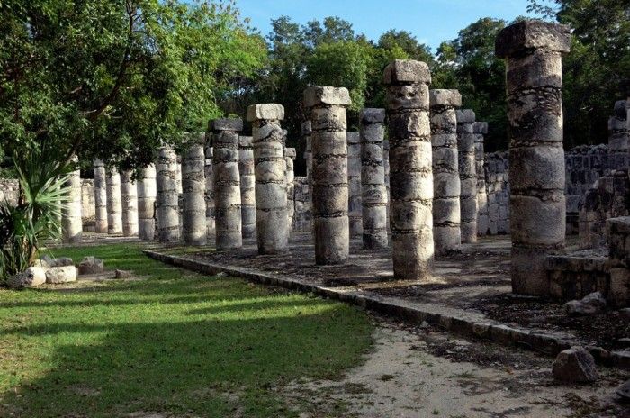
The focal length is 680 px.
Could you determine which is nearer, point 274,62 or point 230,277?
point 230,277

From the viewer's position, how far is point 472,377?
580 cm

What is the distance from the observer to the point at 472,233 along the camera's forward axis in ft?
60.9

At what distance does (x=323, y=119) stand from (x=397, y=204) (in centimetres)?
358

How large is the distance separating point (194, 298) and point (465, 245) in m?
8.92

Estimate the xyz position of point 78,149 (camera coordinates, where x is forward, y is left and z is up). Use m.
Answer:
(13.81, 4.79, 1.21)

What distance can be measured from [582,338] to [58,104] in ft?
24.2

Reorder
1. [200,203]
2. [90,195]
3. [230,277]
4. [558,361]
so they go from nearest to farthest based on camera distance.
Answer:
[558,361] < [230,277] < [200,203] < [90,195]

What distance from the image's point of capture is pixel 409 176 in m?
11.2

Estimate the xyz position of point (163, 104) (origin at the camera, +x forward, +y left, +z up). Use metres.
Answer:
(11.78, 2.62, 1.80)

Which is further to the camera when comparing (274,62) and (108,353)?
(274,62)

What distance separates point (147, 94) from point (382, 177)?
7.61m

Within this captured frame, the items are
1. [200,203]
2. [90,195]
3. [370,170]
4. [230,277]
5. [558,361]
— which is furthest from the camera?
[90,195]

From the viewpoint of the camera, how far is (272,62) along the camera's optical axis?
42.3 metres

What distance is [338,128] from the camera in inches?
561

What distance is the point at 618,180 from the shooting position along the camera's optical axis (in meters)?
12.4

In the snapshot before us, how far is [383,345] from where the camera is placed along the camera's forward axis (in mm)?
7145

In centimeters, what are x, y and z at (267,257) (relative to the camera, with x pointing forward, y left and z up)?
(1569, 109, -111)

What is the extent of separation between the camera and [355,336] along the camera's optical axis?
7.56m

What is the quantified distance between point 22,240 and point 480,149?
552 inches

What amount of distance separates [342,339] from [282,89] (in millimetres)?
35306

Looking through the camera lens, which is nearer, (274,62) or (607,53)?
(607,53)

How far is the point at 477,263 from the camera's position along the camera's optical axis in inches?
514
